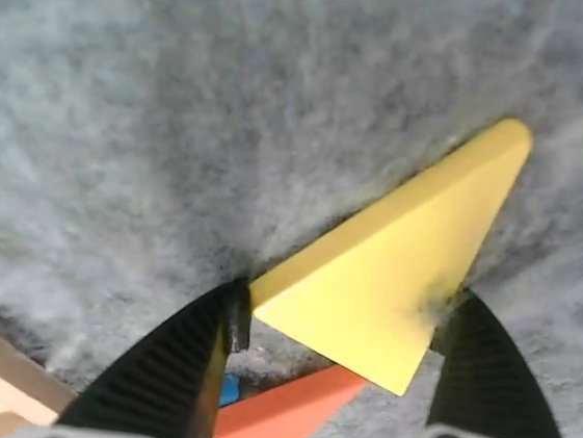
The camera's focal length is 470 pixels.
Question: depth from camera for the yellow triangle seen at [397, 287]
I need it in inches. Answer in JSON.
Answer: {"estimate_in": 4.2}

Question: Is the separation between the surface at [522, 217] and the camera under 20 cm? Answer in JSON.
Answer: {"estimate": true}

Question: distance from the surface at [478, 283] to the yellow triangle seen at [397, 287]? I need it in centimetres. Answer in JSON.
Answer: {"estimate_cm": 2.4}

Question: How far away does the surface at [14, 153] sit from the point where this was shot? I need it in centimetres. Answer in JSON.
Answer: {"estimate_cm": 7.9}

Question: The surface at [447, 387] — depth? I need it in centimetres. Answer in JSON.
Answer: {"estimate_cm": 9.0}

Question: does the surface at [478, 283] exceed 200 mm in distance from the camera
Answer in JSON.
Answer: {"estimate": false}

